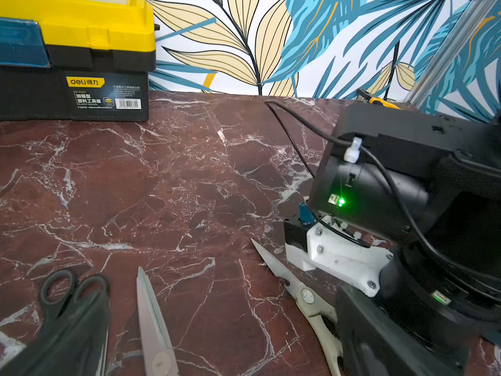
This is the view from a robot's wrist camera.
[request] How far must I translate sideways so my jaws align with the yellow-and-black toolbox located at (18, 44)? Give it in cm. Leave out the unit. Positive means right.
[reply] -27.0
[request] Ignoring left-right and up-down, how far ahead of the fingers along the gripper's axis is the yellow-and-black toolbox located at (18, 44)? Give it in cm. Leave out the unit.
[reply] 28.6
